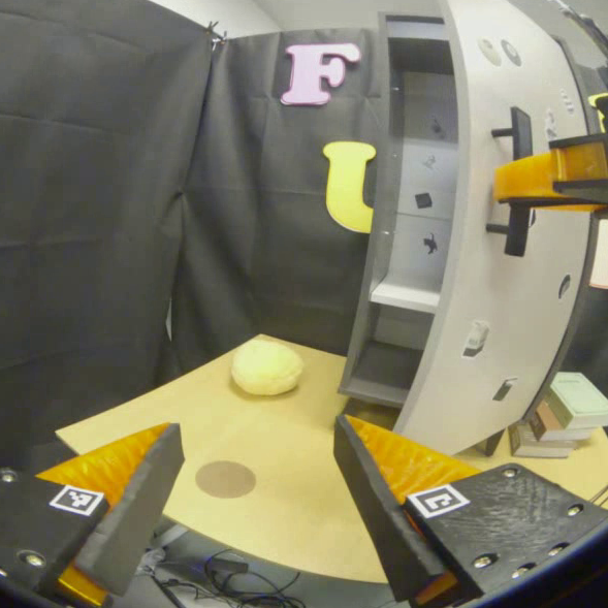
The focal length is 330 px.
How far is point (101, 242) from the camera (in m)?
1.00
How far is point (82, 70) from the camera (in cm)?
81.3
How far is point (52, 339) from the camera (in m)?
0.91
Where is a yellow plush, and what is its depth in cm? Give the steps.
Position in the image: (267, 363)
Endpoints: (231, 367), (302, 367)
Span in pixels = 302 - 231 = 71 px
Physical span ≈ 17.5 cm
Depth = focal length · physical span / span in pixels = 330 · 17.5 / 71 = 81.3 cm
